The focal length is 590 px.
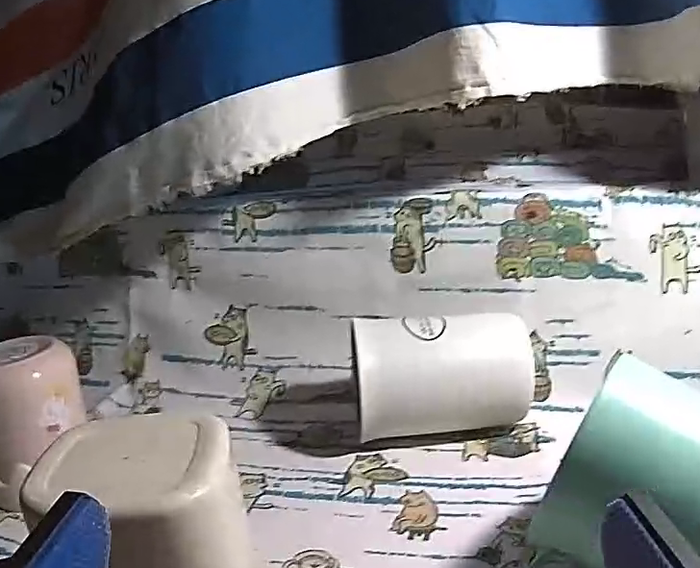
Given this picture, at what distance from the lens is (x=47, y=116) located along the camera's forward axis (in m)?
0.460

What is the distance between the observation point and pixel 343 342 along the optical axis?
45.6 cm

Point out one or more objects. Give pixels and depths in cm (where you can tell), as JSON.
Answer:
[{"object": "beige cup", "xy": [164, 559], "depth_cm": 14.4}, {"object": "green mug", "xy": [664, 494]}]

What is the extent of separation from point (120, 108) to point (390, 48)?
185mm

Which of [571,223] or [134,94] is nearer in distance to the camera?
[134,94]

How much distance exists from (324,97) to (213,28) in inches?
3.54

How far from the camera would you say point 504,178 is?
1.544 ft

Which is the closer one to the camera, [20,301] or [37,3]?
[37,3]

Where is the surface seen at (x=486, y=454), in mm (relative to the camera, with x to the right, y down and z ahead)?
(85, 105, 350)

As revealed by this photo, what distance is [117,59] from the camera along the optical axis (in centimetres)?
36.2

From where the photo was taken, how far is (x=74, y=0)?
0.443 meters

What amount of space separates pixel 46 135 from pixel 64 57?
0.075m

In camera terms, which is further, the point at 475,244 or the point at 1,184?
the point at 1,184

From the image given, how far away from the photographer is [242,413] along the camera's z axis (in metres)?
0.436

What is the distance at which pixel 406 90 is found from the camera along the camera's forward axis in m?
0.382

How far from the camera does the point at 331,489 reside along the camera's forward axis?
0.327 meters

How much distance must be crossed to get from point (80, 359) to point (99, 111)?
244 mm

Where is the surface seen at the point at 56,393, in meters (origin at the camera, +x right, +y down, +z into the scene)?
(-0.175, 0.063, 0.317)
